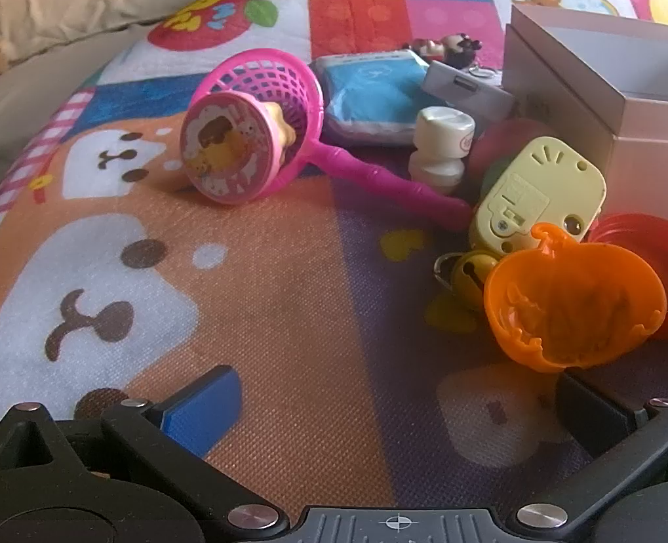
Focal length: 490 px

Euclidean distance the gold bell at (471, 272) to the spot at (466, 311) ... 0.017 meters
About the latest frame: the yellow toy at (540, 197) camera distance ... 0.167 meters
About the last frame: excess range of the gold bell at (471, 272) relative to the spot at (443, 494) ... 0.044 meters
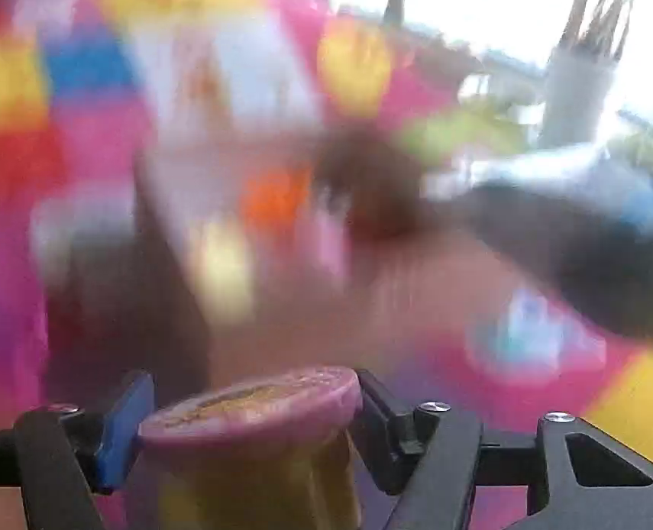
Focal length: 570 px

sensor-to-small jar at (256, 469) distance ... 0.117 meters
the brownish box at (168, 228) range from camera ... 0.295 meters
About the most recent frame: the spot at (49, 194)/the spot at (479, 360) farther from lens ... the spot at (49, 194)
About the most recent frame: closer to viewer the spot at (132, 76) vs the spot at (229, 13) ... the spot at (132, 76)
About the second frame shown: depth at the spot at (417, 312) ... 0.307 meters
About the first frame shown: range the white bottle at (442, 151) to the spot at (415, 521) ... 0.172 meters
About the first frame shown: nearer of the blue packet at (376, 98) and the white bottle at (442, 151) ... the white bottle
